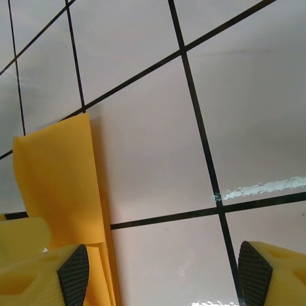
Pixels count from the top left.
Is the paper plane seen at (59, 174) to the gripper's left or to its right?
left

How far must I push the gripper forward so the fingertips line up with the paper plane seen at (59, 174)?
0.119 m

